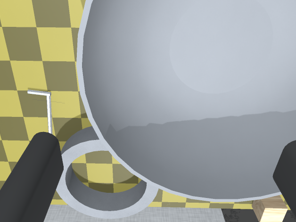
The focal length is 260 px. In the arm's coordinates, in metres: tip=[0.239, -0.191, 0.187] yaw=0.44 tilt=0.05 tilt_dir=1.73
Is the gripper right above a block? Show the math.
Block: at (270, 210)
Going straight down, the gripper lands at: (154, 57)
Gap right in the picture ≈ 0.122 m
Gap up in the picture ≈ -0.148 m
Picture right, in the arm's axes = (cos(yaw), sin(yaw)) = (cos(0.44), sin(0.44)) = (0.905, 0.426)
Picture up, in the arm's axes = (-sin(yaw), cos(yaw)) = (-0.426, 0.905)
Move = gap right * picture right + gap up * picture up = 0.122 * (0.905, 0.426) + (-0.148) * (-0.426, 0.905) = (0.173, -0.082) m
Target = tip + move = (0.239, -0.191) + (0.173, -0.082) = (0.412, -0.273) m
Length of the move = sqrt(0.173^2 + (-0.082)^2) = 0.191 m
Lined up (within 0.02 m)? 0.191 >= 0.02, so no
